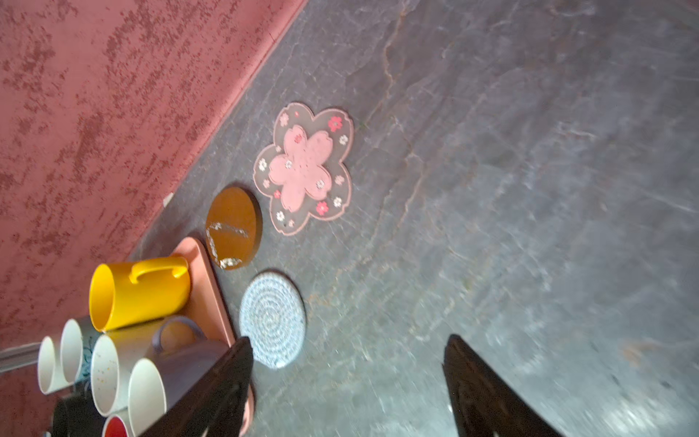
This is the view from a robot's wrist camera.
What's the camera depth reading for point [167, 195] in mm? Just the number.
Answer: 473
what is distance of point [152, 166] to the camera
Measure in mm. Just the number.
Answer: 419
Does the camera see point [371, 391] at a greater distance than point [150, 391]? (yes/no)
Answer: no
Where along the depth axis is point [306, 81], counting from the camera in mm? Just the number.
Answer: 311
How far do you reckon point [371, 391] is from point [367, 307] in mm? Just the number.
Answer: 73
